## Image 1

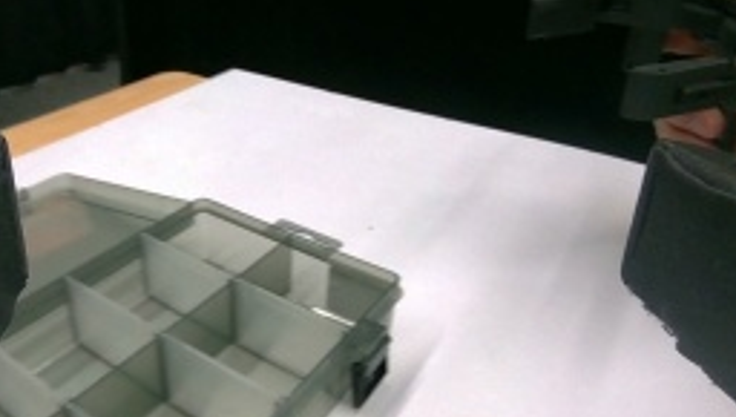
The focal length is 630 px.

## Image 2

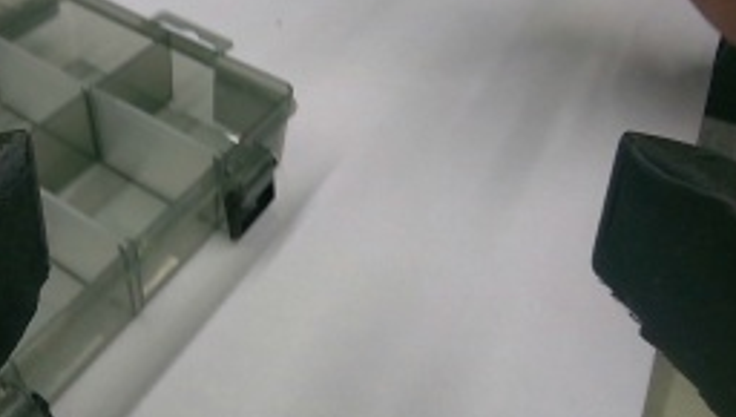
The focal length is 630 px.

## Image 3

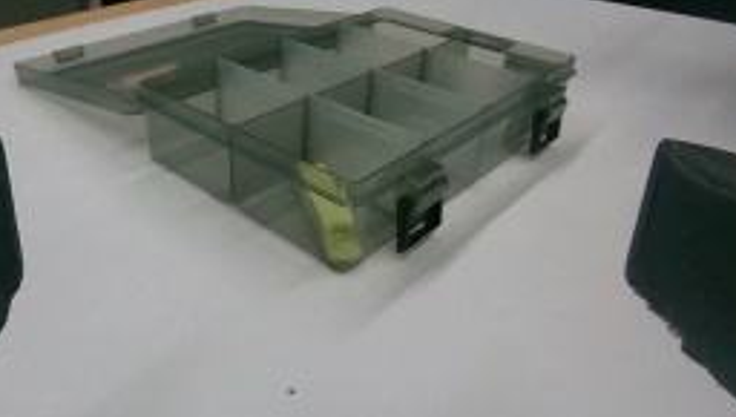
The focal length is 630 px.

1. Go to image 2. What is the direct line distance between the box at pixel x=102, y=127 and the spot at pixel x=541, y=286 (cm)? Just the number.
18.8
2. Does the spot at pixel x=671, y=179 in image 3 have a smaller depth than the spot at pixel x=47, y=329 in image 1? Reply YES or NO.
YES
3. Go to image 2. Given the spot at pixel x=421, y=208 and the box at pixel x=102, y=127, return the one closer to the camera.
box at pixel x=102, y=127
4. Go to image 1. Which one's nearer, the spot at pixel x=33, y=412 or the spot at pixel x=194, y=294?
spot at pixel x=33, y=412
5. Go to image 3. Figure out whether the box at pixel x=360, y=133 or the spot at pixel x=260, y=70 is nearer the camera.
box at pixel x=360, y=133
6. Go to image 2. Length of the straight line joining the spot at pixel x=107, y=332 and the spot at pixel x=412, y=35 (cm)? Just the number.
24.4
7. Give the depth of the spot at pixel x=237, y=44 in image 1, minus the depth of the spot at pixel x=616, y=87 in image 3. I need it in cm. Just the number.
92.1
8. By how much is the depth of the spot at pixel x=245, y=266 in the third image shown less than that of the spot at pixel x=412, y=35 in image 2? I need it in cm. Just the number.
12.4
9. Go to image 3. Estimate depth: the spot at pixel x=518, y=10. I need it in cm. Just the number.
59.1
